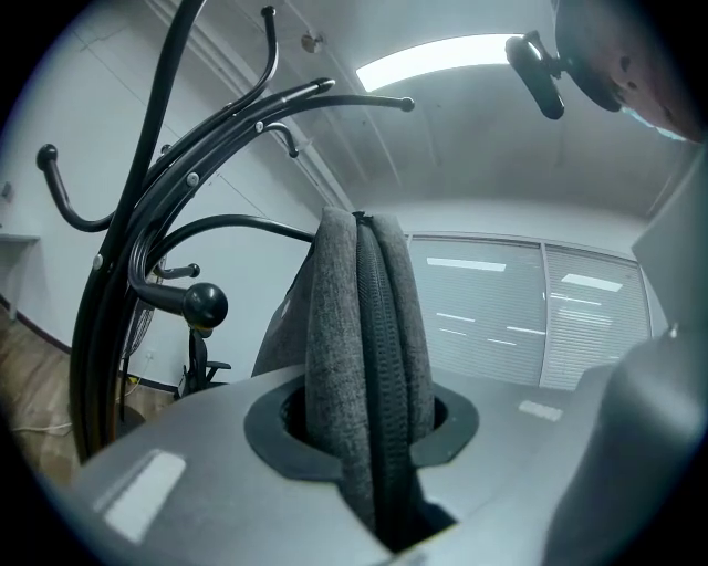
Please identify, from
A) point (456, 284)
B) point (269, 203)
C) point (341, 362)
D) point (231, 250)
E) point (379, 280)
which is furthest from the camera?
point (269, 203)

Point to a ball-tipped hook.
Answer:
[205, 304]

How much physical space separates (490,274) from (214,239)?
7.270 feet

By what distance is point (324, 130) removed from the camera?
160.5 cm

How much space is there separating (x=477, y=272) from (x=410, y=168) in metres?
1.549

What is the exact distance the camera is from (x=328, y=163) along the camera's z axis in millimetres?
1898

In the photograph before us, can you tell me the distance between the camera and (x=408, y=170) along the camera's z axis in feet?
5.900

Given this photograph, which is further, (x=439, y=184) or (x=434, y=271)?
(x=439, y=184)

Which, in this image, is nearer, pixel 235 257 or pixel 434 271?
pixel 434 271

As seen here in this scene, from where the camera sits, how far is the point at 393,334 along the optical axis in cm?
7.1

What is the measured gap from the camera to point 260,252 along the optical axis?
1564 millimetres

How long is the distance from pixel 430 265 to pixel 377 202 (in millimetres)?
1047

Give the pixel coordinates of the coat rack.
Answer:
[134, 244]

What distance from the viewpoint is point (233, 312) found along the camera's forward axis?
1354mm

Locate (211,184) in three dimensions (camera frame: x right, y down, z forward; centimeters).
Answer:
(-130.6, -87.7, 111.0)

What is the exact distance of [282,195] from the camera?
1.708 m

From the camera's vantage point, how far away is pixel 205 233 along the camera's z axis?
1.138 m

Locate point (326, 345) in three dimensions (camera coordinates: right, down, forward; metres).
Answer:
(-0.012, 0.027, 0.065)
